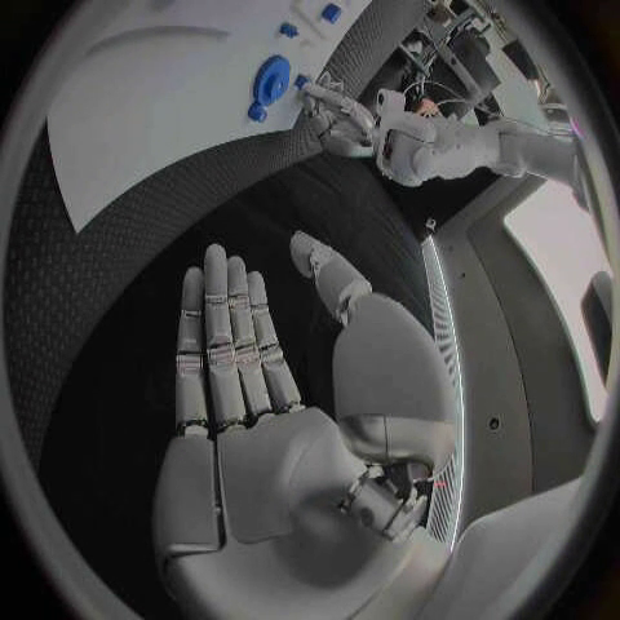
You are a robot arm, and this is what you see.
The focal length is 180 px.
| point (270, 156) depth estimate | 33 cm |
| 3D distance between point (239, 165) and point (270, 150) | 10 cm |
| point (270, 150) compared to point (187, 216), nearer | point (187, 216) |
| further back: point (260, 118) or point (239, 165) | point (239, 165) |
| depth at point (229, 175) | 25 cm |
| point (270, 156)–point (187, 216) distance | 22 cm |
